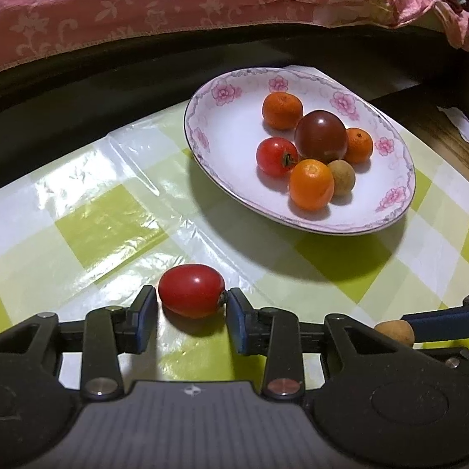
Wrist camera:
Where would you grab the partly hidden mandarin at pixel (310, 180), its right or left side, to pull it in toward the middle of the image?
left
Shove the red tomato at pixel (190, 289) away from the partly hidden mandarin at pixel (310, 180): does it go left or right in this picture?
left
